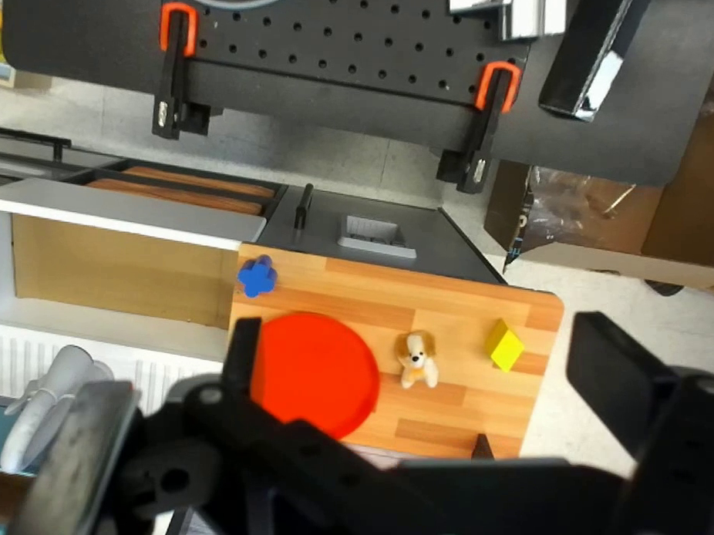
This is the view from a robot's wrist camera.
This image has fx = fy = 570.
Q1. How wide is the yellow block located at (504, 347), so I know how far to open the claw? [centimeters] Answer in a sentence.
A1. The yellow block located at (504, 347) is roughly 4 cm across.

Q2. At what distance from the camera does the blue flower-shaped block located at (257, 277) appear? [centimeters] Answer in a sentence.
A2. From the viewpoint of this photo, the blue flower-shaped block located at (257, 277) is 65 cm away.

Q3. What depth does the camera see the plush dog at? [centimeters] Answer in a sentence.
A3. Relative to the camera, the plush dog sits at a depth of 67 cm.

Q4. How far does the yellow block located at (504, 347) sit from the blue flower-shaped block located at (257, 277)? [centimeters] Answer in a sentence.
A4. The segment joining the blue flower-shaped block located at (257, 277) and the yellow block located at (504, 347) has a length of 29 cm.

